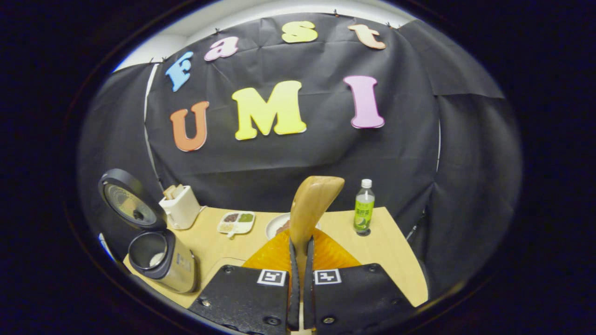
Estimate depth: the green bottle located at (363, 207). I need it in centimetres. approximately 42 centimetres
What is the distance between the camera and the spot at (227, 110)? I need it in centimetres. approximately 64 centimetres
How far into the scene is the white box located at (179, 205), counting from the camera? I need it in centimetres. approximately 47 centimetres
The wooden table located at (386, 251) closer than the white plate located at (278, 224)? yes
